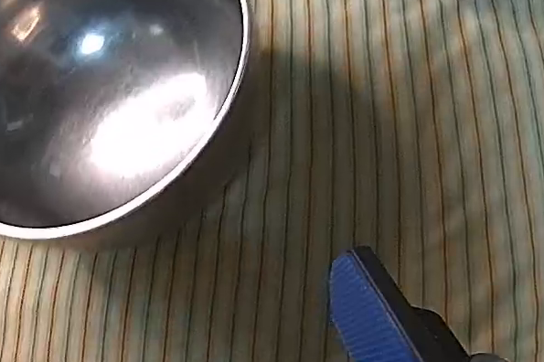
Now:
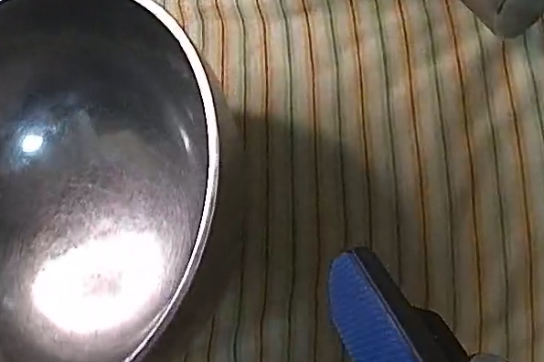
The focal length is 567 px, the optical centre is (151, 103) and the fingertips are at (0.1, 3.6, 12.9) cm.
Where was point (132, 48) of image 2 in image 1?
out of view
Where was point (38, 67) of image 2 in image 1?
out of view
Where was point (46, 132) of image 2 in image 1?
[101, 38]
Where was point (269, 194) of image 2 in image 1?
[272, 105]
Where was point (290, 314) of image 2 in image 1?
[288, 195]
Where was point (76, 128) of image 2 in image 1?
[125, 36]
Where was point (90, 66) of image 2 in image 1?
out of view
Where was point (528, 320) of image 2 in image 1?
[481, 203]
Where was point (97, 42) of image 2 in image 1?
out of view
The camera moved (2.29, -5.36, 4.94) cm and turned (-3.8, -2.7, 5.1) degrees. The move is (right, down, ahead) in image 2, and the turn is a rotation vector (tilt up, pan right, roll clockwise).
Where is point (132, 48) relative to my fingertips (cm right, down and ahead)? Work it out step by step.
Match in image 1: out of view, so can't triangulate
Depth by eye ~ 18.3 cm
Right of the camera = (x - centre x) * depth / focal length = (132 - 151) * 18.3 / 567 = -0.6 cm
Down from the camera = (y - centre y) * depth / focal length = (48 - 103) * 18.3 / 567 = -1.8 cm
Offset = (right, down, depth) - fingertips = (-0.6, -1.8, 18.3) - (0.1, 3.6, 12.9) = (-0.7, -5.4, 5.4) cm
If I closed now, would that point be between the fingertips? no
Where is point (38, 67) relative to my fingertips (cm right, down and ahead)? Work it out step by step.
Match in image 1: out of view, so can't triangulate
Depth by eye ~ 20.6 cm
Right of the camera = (x - centre x) * depth / focal length = (38 - 151) * 20.6 / 567 = -4.1 cm
Down from the camera = (y - centre y) * depth / focal length = (67 - 103) * 20.6 / 567 = -1.3 cm
Offset = (right, down, depth) - fingertips = (-4.1, -1.3, 20.6) - (0.1, 3.6, 12.9) = (-4.2, -4.9, 7.7) cm
If I closed now, would that point be between the fingertips? no
